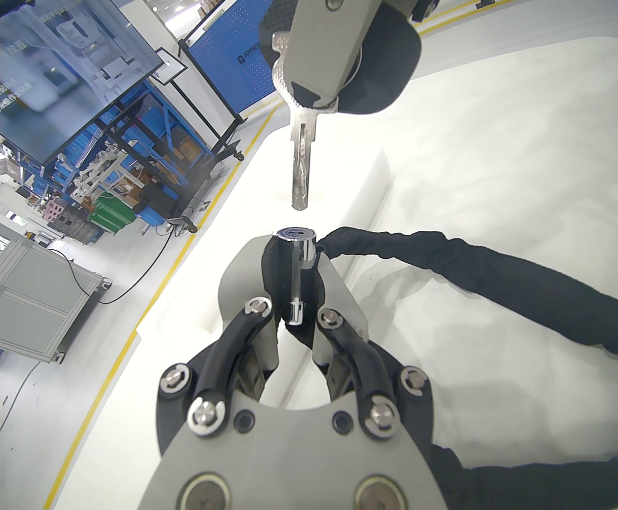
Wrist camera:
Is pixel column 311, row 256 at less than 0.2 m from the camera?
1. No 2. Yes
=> 2. Yes
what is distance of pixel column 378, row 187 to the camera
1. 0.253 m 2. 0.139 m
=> 1. 0.253 m
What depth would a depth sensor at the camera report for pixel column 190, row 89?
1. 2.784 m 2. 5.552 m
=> 1. 2.784 m
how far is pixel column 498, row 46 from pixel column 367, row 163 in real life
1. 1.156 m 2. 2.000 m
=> 2. 2.000 m
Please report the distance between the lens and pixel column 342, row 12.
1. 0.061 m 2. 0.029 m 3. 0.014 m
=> 1. 0.061 m
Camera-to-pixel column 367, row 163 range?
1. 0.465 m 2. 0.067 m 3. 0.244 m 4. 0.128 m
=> 3. 0.244 m
